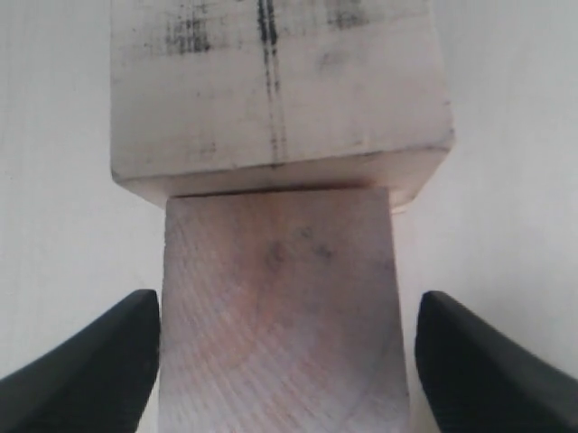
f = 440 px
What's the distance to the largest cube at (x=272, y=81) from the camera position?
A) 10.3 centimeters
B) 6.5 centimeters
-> A)
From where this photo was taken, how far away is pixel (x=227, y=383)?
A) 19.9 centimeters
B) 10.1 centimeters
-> B)
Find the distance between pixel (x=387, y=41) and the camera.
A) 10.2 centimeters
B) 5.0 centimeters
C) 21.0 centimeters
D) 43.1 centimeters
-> A)
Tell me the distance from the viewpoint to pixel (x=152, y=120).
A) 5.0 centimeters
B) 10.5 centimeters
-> B)
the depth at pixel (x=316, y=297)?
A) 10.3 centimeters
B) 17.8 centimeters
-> A)
